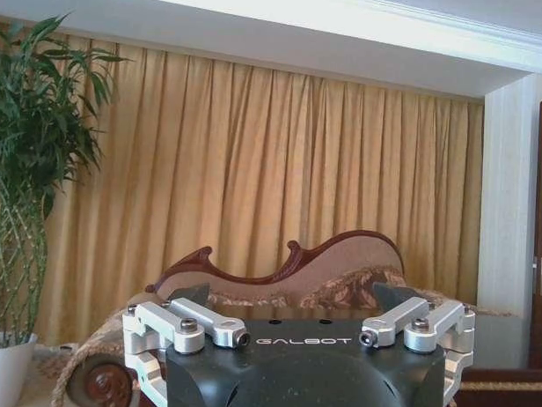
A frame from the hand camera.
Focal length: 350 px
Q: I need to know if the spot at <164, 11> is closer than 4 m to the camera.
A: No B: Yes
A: B
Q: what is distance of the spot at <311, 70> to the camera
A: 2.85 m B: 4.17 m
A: A
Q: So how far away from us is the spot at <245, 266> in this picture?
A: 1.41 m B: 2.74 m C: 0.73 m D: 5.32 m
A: B
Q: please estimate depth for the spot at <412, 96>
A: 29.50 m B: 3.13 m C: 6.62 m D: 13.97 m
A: B
